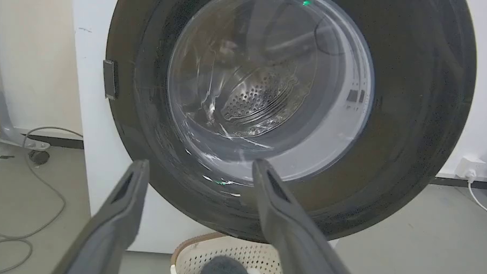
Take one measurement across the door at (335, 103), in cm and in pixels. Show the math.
Actual size: about 49.0 cm
Edges: (109, 103), (471, 103)
Size in the image = 471 - 109 = 362 px
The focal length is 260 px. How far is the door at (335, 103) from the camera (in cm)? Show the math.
Depth = focal length * actual size / size in the image = 260 * 49.0 / 362 = 35.2 cm
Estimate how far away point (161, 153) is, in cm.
48.8
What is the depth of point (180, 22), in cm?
40.9
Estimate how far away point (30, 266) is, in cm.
63.0
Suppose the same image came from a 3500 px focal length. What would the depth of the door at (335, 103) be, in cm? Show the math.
Depth = focal length * actual size / size in the image = 3500 * 49.0 / 362 = 473.8 cm
